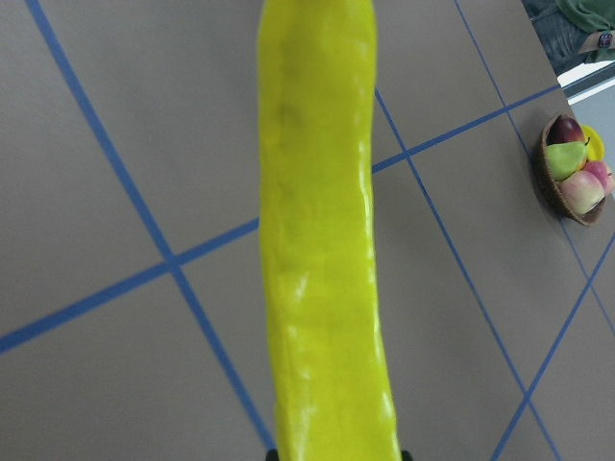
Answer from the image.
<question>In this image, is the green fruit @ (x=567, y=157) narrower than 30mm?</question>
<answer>no</answer>
